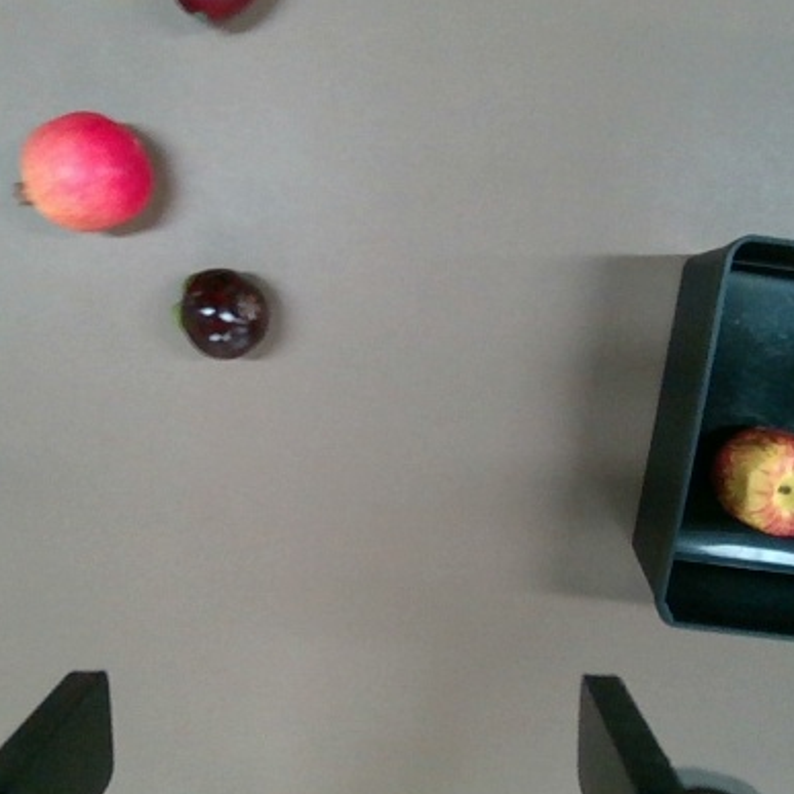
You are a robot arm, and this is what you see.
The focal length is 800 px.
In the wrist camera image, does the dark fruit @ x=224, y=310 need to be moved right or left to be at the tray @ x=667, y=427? right
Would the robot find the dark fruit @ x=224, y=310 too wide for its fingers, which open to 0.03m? Yes.
